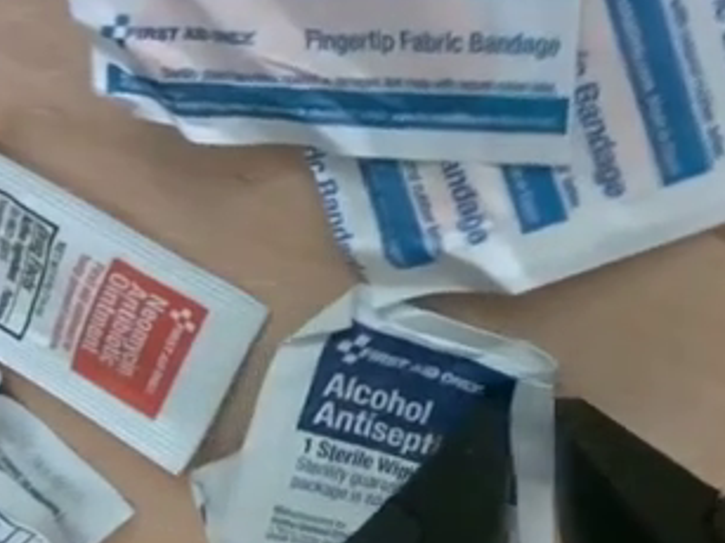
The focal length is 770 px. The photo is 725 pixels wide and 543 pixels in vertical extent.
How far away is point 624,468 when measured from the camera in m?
0.078

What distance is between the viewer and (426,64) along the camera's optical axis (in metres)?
0.094

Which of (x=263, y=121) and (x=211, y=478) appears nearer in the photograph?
(x=263, y=121)

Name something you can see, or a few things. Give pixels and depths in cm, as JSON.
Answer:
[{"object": "blue-and-white alcohol antiseptic packet", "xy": [397, 445], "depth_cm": 11.2}]

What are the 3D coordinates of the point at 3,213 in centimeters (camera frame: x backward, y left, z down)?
(-11.8, 5.0, -0.8)

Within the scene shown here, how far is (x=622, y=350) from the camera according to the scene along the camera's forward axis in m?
0.100

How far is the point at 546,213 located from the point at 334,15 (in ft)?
0.114

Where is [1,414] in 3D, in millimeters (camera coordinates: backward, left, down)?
(-133, 57, 23)

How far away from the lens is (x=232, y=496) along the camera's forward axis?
12.5cm

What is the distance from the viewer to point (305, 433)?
0.116 m

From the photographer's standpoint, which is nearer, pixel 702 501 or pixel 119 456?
pixel 702 501

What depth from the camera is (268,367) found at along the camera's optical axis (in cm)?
11.7

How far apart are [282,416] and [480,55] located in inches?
2.32

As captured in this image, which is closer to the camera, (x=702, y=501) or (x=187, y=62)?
(x=702, y=501)

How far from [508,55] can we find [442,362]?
41 millimetres

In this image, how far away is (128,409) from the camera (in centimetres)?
12.5

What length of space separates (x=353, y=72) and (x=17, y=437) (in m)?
0.083

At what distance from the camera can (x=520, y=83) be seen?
91 mm
